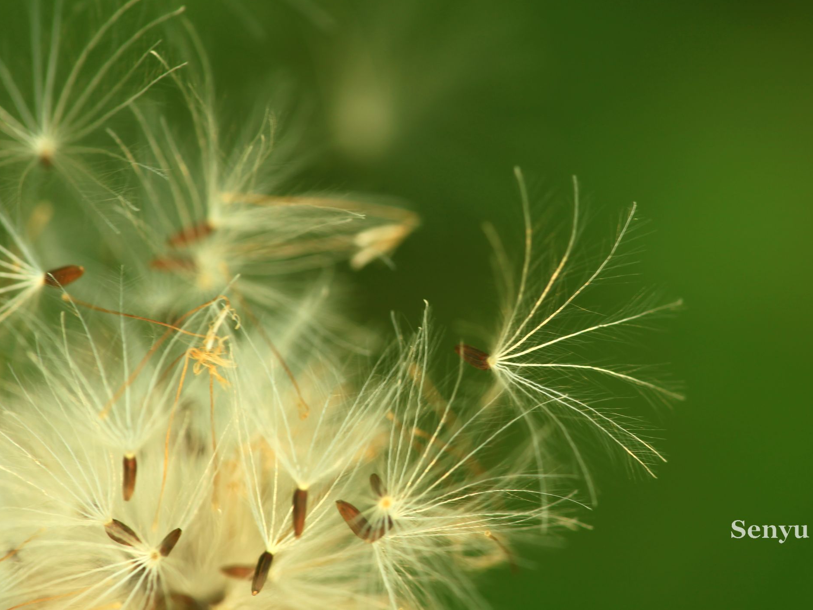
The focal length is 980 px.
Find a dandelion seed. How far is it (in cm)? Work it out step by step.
Location: (558, 333)
Opposite edges: (517, 169), (591, 485)
Span in pixels = √((591 - 517)² + (485 - 169)²) = 325 px
True span ≈ 2.4 cm
Distance = focal length × true span / span in pixels = 980 × 2.4 / 325 = 7.2 cm
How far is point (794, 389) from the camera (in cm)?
9.8
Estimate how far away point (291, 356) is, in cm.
8.5
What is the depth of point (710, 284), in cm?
9.8
